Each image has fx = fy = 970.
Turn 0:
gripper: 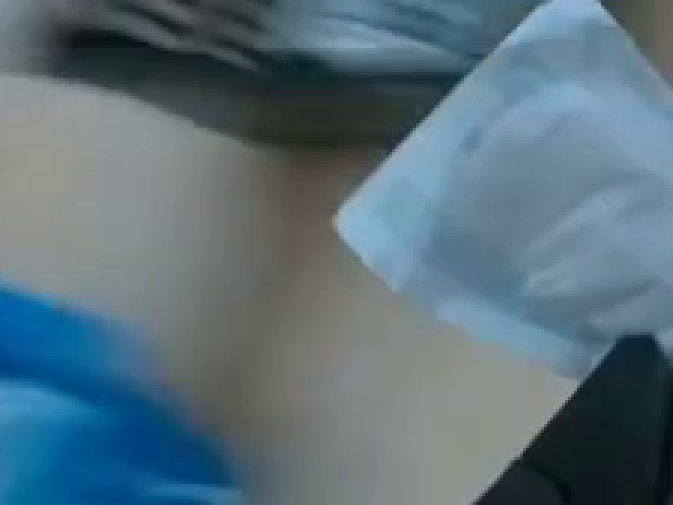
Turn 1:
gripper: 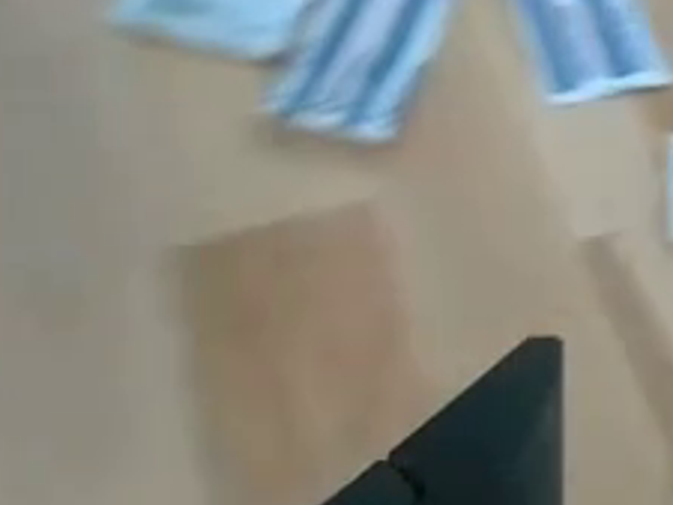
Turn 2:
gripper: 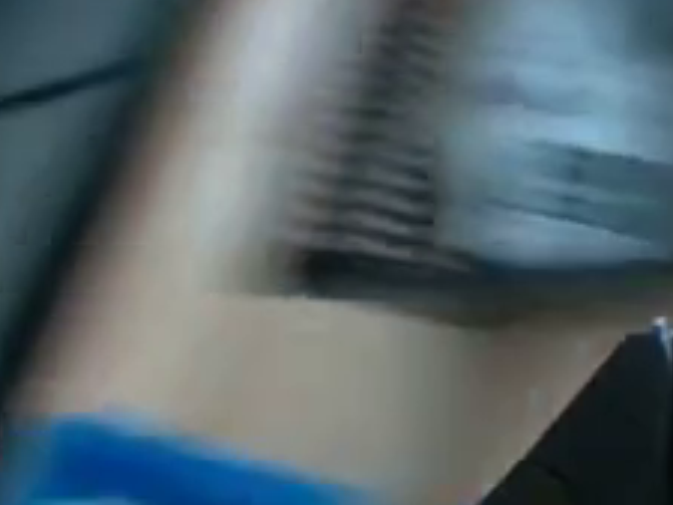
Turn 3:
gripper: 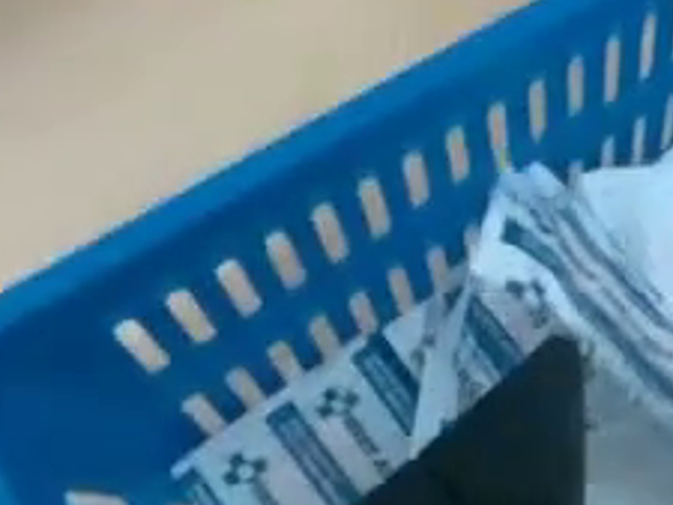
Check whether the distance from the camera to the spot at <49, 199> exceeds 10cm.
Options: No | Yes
Yes
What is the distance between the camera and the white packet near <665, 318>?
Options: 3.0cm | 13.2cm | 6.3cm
13.2cm
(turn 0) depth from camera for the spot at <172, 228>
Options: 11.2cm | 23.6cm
23.6cm
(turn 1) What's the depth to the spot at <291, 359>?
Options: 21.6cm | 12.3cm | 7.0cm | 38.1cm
21.6cm
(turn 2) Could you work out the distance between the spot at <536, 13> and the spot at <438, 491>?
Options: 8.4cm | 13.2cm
13.2cm
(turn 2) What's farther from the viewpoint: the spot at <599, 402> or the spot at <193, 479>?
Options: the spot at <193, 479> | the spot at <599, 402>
the spot at <193, 479>
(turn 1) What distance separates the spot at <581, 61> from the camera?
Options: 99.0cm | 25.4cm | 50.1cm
25.4cm
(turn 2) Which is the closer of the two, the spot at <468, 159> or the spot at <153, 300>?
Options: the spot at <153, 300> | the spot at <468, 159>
the spot at <468, 159>
